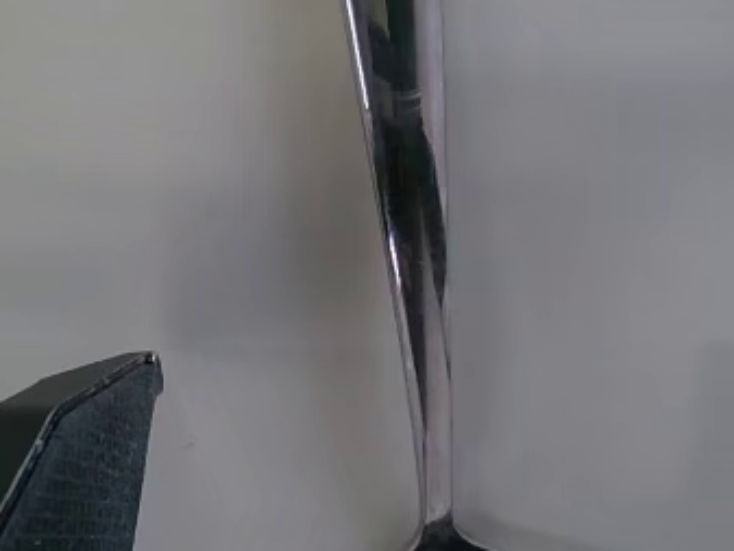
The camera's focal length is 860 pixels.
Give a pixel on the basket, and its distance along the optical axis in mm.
I don't see the basket anywhere in the frame.
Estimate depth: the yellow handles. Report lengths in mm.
No yellow handles in view, so I can't say.
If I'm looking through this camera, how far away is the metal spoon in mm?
Roughly 119 mm from the viewpoint.
